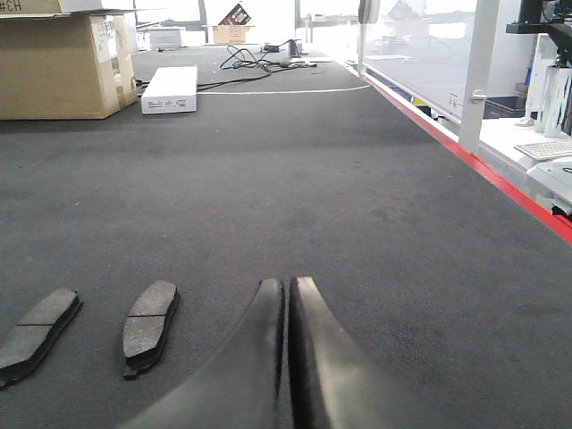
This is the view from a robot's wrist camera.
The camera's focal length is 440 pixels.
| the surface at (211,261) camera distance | 500 millimetres |
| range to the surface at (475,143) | 890 millimetres |
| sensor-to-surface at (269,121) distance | 1106 millimetres |
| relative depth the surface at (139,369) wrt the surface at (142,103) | -850 millimetres |
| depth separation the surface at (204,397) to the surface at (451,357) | 291 millimetres |
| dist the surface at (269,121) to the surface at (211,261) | 665 millimetres |
